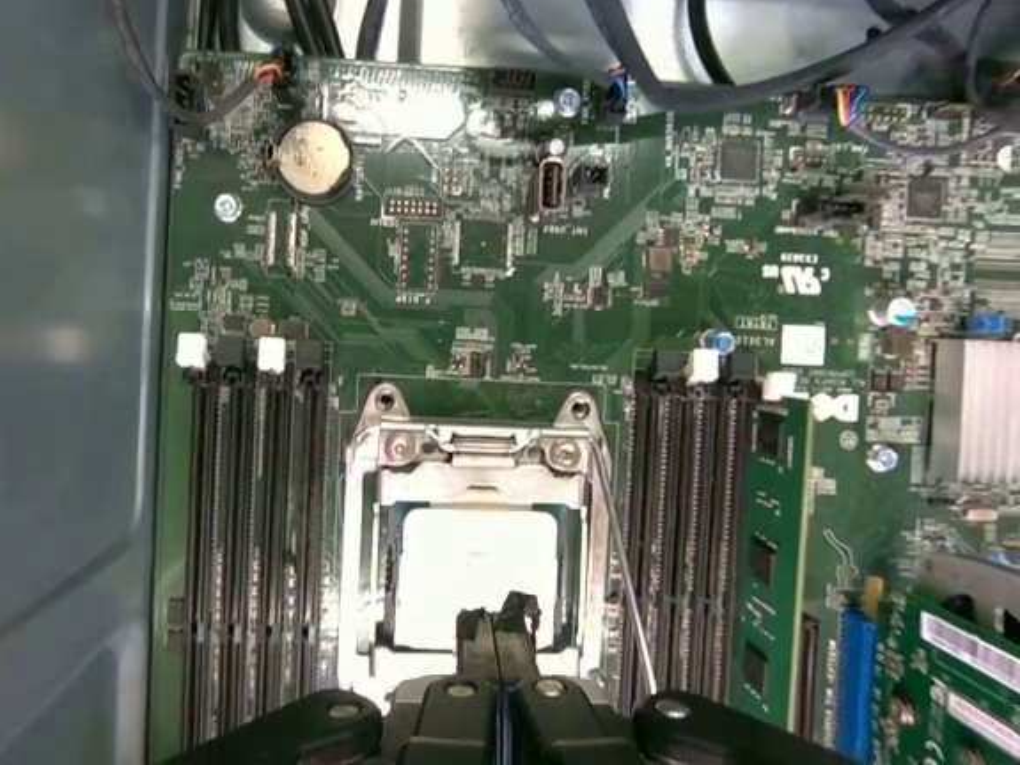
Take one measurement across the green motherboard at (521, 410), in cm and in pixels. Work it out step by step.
True size ≈ 22.6 cm
Edges: (162, 410), (928, 410)
Size in pixels = 928 − 162 = 766 px
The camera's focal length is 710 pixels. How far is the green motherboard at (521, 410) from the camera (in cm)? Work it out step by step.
Distance = focal length × true size ÷ size in pixels = 710 × 22.6 ÷ 766 = 20.9 cm
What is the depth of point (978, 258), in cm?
21.1
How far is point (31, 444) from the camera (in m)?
0.14
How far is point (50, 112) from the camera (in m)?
0.14
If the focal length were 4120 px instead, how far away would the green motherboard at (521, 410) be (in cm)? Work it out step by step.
Distance = focal length × true size ÷ size in pixels = 4120 × 22.6 ÷ 766 = 121.6 cm
